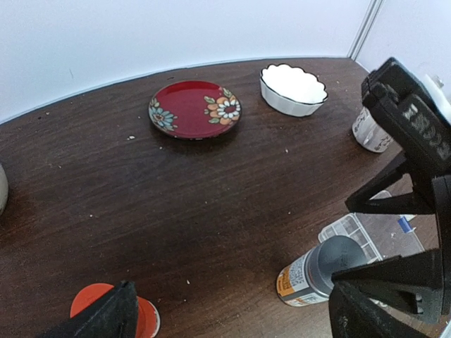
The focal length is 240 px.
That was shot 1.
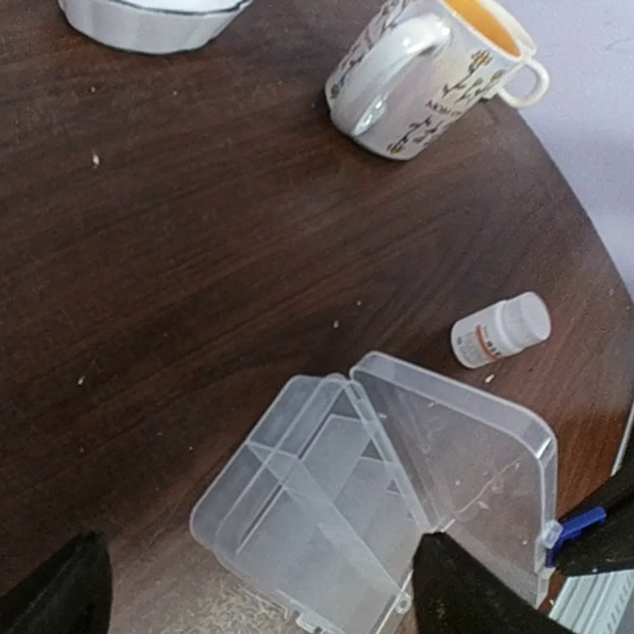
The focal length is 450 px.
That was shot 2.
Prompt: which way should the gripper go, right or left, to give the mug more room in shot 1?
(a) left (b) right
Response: a

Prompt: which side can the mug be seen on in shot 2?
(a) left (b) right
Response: b

